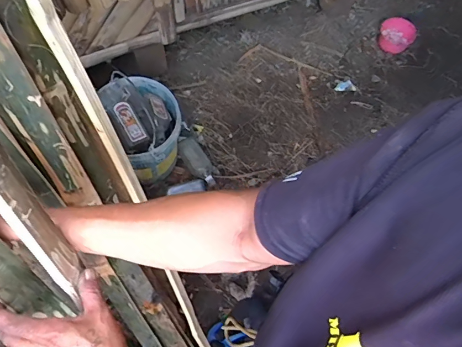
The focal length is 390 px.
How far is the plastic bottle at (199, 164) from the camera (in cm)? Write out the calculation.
Edge pixels: (181, 137), (214, 185)
Actual size ≈ 23.6 cm
Apparent size = √((214 − 181)² + (185 − 137)²) = 58 px
Distance = focal length × actual size / apparent size = 390 × 23.6 / 58 = 158.7 cm
